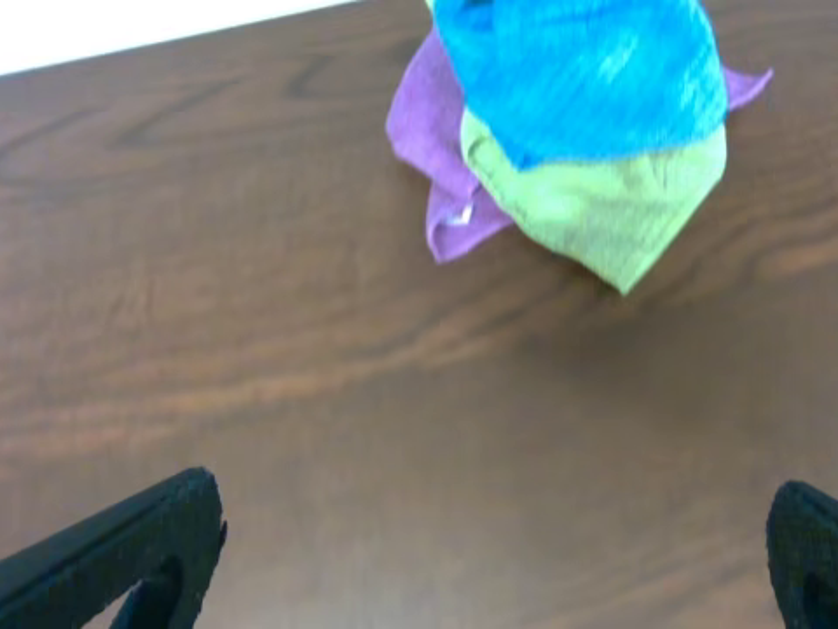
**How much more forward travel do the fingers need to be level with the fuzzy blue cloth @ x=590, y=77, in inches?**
10.6 in.

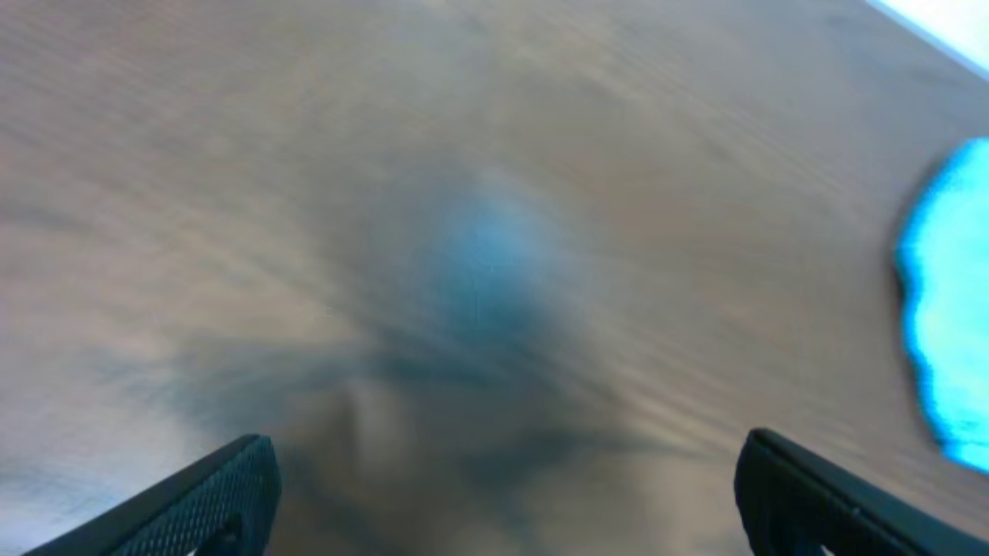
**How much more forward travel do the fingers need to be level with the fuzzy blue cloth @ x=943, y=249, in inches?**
10.2 in.

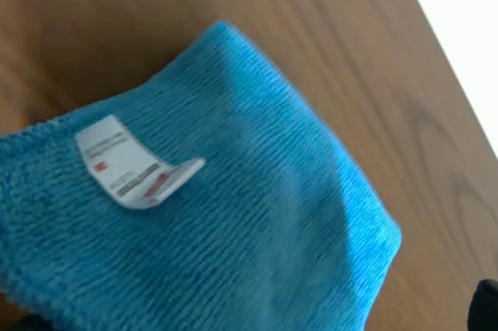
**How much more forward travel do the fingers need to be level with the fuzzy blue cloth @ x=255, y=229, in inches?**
1.6 in.

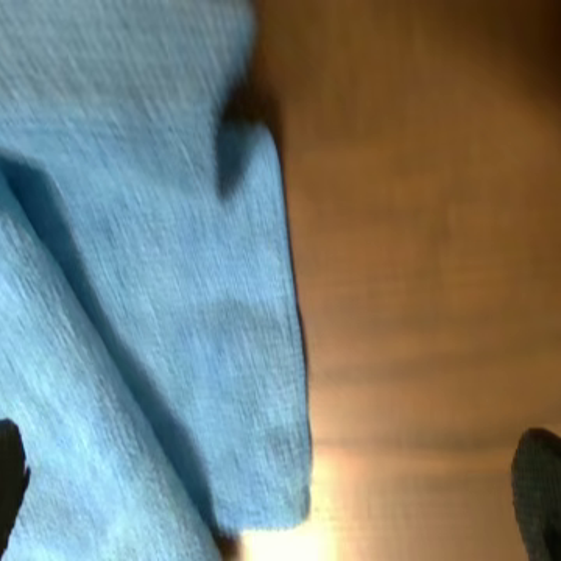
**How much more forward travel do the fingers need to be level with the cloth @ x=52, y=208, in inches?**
4.8 in.

